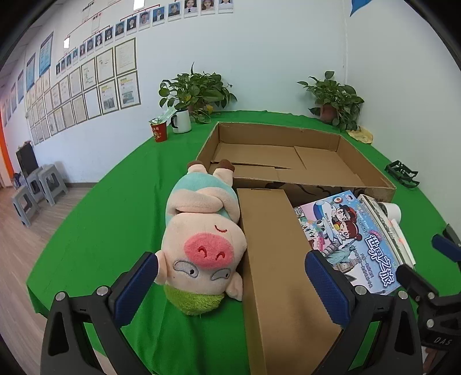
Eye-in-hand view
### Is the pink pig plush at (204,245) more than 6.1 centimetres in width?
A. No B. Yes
B

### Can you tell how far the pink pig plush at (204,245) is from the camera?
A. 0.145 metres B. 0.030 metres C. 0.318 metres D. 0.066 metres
A

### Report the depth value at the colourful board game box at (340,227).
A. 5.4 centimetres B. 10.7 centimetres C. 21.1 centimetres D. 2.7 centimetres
C

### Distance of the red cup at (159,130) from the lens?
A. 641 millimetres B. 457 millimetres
A

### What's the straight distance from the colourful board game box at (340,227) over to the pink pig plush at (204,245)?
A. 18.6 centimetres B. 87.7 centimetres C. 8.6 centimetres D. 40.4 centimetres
A

